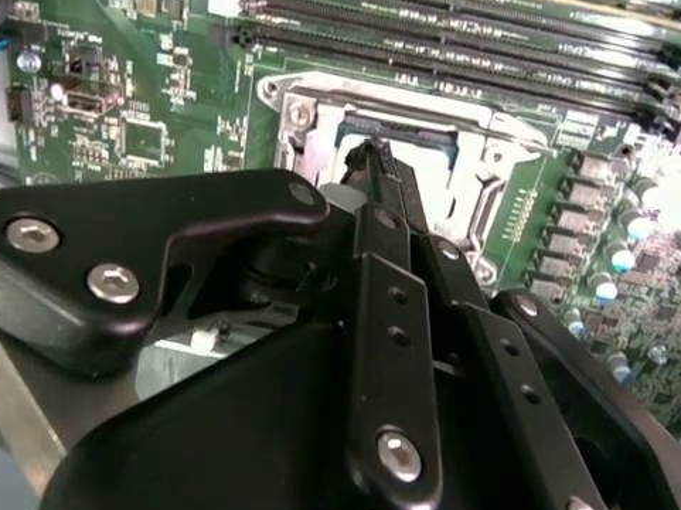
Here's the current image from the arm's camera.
**Question:** please estimate depth for the spot at pixel 404,465
**Answer:** Roughly 6.5 centimetres

**Question:** Find the real distance, not the image one, between the spot at pixel 404,465 and the spot at pixel 469,492.
**Answer:** Roughly 1.6 centimetres

**Question:** Judging by depth only, is the spot at pixel 392,162 nearer to the viewer than the spot at pixel 469,492? (yes/no)
**Answer:** No

